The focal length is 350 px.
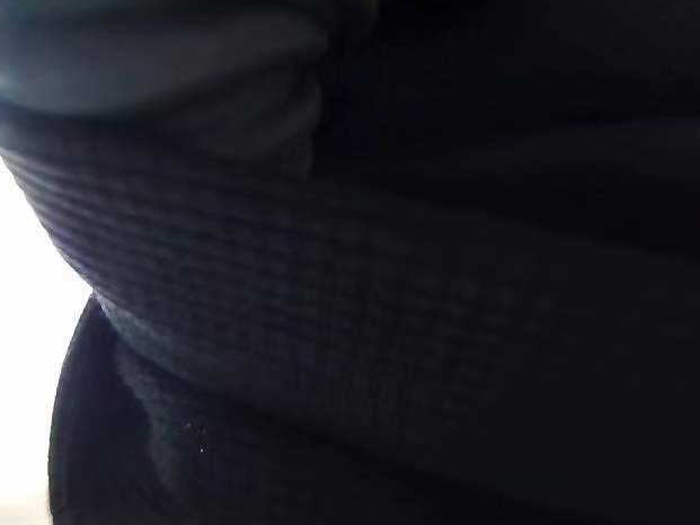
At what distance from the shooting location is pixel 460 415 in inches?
1.91

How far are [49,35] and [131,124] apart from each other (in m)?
0.011

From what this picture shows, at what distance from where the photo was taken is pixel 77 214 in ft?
0.144

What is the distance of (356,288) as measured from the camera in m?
0.043

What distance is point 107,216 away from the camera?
4.3 cm

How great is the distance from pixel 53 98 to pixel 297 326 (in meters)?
0.039

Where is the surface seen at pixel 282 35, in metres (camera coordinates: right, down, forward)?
(-0.009, -0.030, 0.048)

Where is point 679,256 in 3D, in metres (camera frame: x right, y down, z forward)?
(0.060, -0.001, 0.067)

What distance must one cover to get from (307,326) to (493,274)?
24mm

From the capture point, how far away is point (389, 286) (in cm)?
4.3

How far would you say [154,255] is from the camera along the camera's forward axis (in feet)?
0.144

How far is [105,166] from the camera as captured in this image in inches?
1.58

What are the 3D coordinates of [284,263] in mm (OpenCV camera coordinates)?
(-8, 0, 43)

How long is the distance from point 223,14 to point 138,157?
21 mm

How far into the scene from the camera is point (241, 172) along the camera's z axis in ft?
0.130

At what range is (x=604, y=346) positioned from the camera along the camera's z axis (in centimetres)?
4.4

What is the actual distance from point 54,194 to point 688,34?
0.106 m
